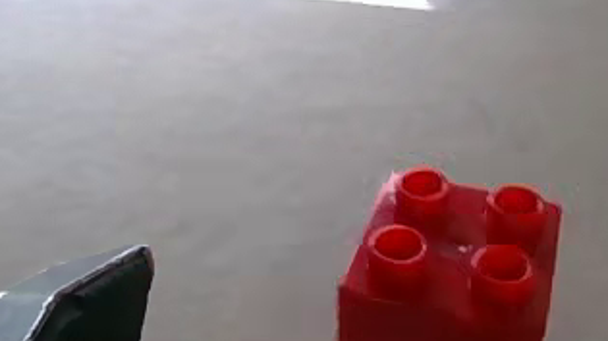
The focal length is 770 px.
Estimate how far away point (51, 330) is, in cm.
7.2
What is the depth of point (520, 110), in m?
0.223
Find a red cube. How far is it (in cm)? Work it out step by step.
Pixel: (446, 288)
Endpoints: (338, 292), (543, 337)
Span in the image = sqrt((543 - 338)^2 + (337 - 292)^2) = 210 px
True span: about 3.2 cm
Distance from the camera = focal length * true span / span in the image = 770 * 3.2 / 210 = 11.7 cm
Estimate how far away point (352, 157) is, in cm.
20.4
